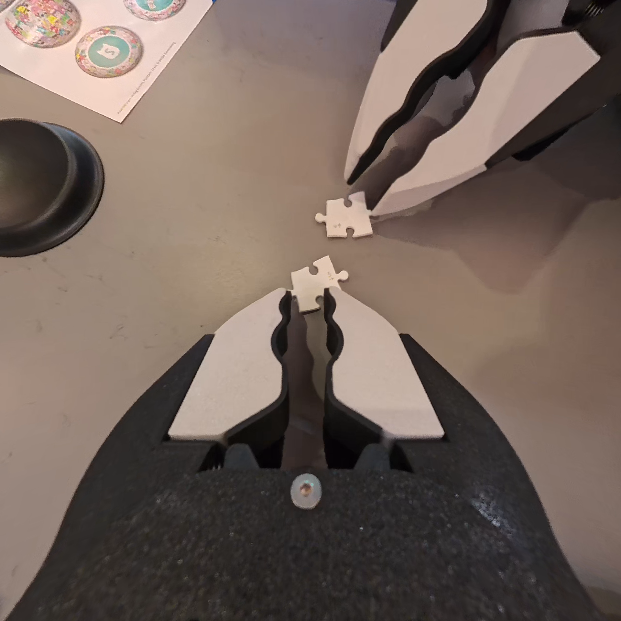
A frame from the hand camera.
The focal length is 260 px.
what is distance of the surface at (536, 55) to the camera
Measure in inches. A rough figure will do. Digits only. 4
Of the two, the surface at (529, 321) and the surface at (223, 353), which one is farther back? surface at (529, 321)
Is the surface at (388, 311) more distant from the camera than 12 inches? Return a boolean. False
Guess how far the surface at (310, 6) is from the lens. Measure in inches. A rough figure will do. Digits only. 8
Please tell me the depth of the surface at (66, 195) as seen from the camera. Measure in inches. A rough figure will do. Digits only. 6
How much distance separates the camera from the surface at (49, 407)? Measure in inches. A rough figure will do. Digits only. 5
